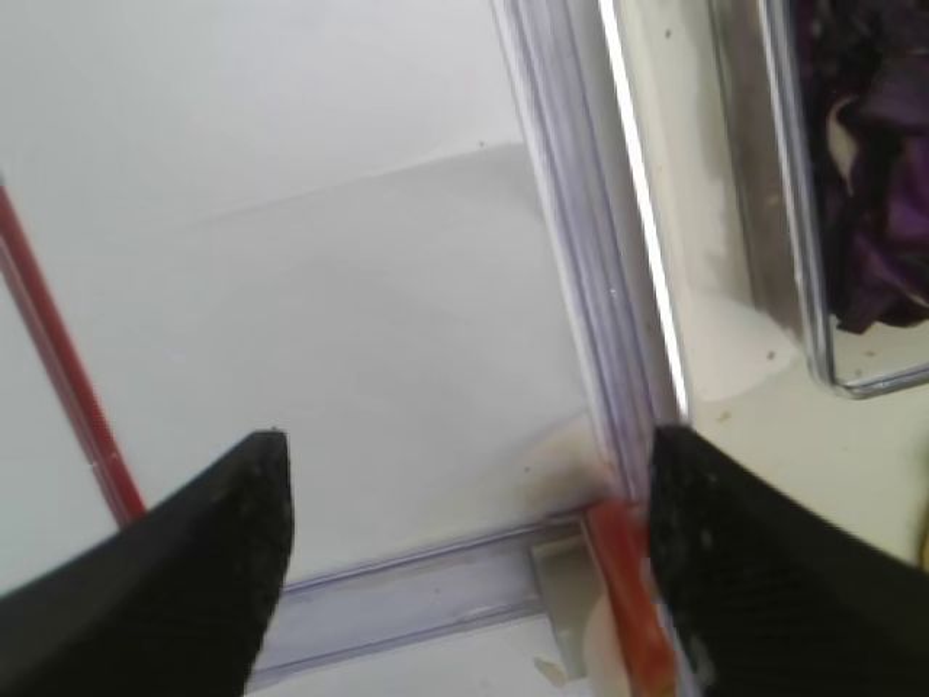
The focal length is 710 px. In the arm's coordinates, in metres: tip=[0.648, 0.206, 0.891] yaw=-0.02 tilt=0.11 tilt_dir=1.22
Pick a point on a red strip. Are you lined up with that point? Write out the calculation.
Red strip: at (21, 269)
Spot straight below the gripper: (453, 312)
Gap right in the image: about -0.130 m
Gap up in the image: about 0.015 m
Image right, in the arm's axes = (cos(yaw), sin(yaw)) = (cos(-0.02), sin(-0.02)) = (1.000, -0.020)
Image up, in the arm's axes = (-sin(yaw), cos(yaw)) = (0.020, 1.000)
Move = gap right * image right + gap up * image up = -0.130 * (1.000, -0.020) + 0.015 * (0.020, 1.000) = (-0.130, 0.018) m
Goal = tip + move = (0.648, 0.206) + (-0.130, 0.018) = (0.518, 0.224) m
Length of the move = sqrt((-0.130)^2 + 0.018^2) = 0.131 m
Lined up (within 0.02 m)? 0.131 >= 0.02, so no
